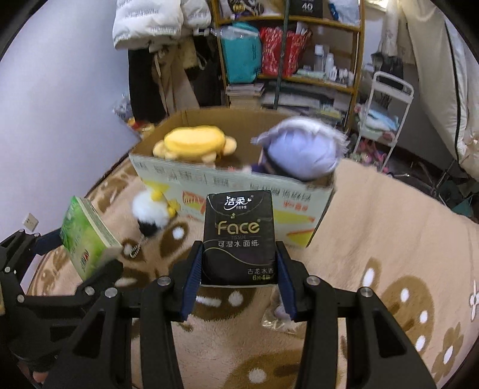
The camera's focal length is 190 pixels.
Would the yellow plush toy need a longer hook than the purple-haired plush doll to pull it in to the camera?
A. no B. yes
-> B. yes
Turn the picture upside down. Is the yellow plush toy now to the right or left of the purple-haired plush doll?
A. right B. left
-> A. right
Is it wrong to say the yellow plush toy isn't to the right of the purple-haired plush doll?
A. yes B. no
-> B. no
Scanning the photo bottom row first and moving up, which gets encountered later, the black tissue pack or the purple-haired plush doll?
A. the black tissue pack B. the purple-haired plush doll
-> B. the purple-haired plush doll
